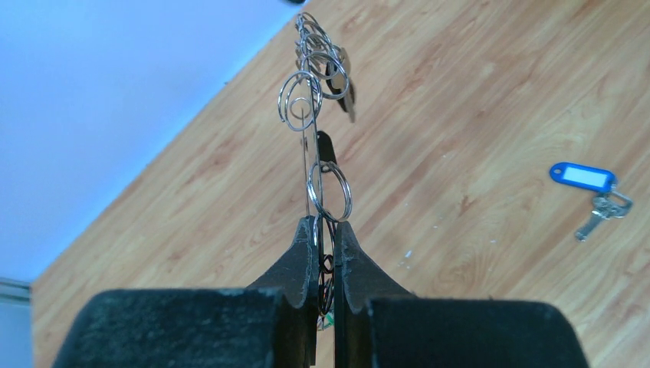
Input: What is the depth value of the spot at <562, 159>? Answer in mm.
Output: 307 millimetres
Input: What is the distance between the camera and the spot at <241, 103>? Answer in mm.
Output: 585 millimetres
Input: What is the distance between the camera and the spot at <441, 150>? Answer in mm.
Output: 367 millimetres
